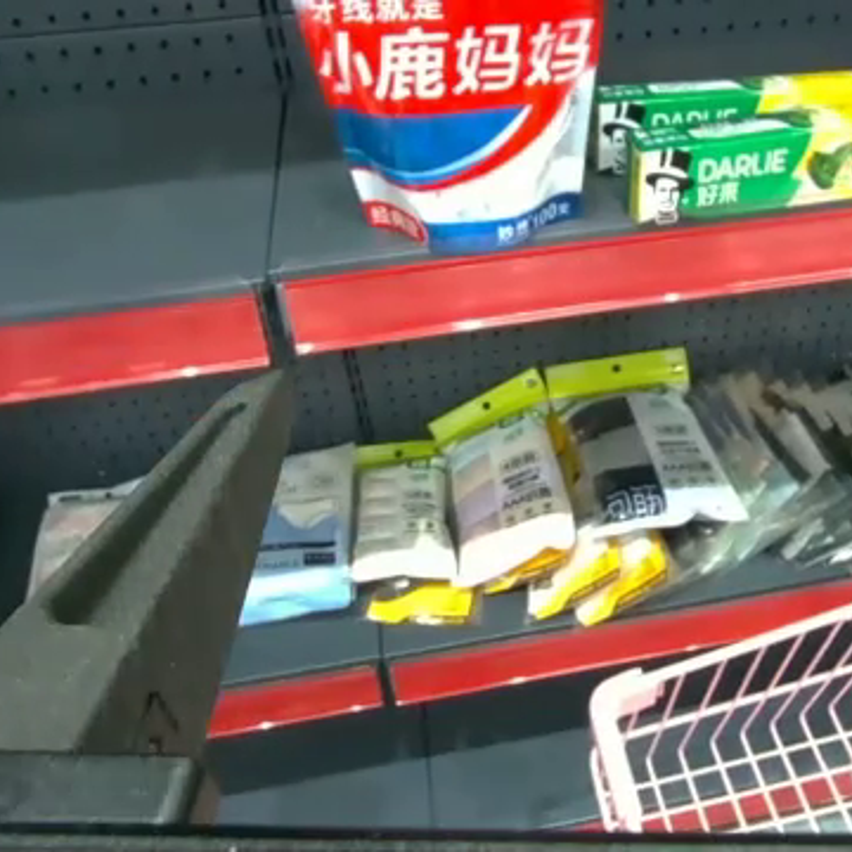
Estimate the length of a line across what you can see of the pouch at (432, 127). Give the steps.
Real span ~ 12.9 cm
Opposite edges: (337, 127), (588, 127)
Apparent span = 588 - 337 = 251 px
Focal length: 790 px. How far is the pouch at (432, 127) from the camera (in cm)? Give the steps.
Depth = focal length * real span / apparent span = 790 * 12.9 / 251 = 40.6 cm
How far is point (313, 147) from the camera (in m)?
0.557
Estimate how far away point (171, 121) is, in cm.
60.0
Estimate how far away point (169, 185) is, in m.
0.519
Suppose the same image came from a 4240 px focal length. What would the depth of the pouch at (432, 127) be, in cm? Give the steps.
Depth = focal length * real span / apparent span = 4240 * 12.9 / 251 = 217.9 cm
